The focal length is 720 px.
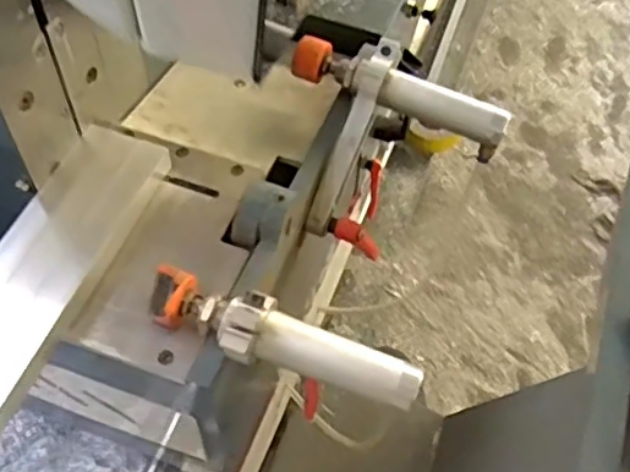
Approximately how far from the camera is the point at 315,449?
3.053 ft

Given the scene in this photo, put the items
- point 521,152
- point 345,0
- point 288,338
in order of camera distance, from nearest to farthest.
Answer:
point 288,338
point 345,0
point 521,152

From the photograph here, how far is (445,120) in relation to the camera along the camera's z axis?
26.09 inches

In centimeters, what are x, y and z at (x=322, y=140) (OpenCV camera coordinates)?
(0.7, -9.0, 67.9)

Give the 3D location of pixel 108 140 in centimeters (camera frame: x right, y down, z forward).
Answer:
(-18.2, -8.5, 64.7)

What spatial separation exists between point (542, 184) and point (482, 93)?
0.312 m

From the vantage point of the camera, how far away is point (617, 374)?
21.05 inches

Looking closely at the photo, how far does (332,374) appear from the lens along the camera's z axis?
1.704 ft

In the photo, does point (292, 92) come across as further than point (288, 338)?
Yes

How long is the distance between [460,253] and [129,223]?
1138 mm

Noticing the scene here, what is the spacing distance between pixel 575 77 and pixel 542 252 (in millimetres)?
582

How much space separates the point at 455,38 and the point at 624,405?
4.389 feet

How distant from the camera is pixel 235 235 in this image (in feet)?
2.001

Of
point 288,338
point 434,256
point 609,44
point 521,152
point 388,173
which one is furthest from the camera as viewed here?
point 609,44

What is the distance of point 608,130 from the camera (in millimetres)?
1853

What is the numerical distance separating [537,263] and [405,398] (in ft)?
4.016

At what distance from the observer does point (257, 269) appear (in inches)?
23.81

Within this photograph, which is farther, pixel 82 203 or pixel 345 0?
pixel 345 0

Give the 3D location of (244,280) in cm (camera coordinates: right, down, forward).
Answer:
(-5.8, 3.7, 59.8)

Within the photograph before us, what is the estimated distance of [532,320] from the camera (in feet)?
5.154

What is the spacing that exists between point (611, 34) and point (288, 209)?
5.760 ft

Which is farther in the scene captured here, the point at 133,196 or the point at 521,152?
the point at 521,152

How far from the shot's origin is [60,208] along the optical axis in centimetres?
60.9
